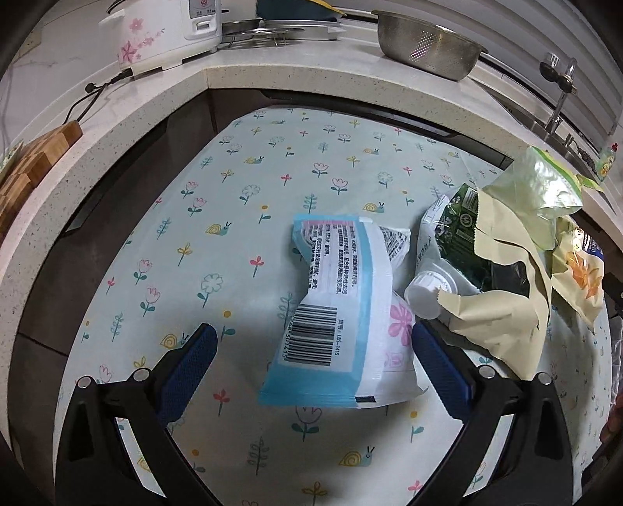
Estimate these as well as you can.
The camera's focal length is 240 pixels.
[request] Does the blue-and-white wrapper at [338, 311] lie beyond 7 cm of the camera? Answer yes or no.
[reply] Yes.
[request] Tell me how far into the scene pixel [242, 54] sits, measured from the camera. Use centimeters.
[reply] Roughly 31.5 cm.
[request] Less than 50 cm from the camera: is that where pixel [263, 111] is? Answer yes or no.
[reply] Yes.
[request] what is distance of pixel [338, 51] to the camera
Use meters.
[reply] Roughly 0.350 m.
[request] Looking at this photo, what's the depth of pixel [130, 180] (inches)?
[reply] Roughly 8.5 in.
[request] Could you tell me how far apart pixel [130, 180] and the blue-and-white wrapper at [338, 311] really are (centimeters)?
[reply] Roughly 28.0 cm.
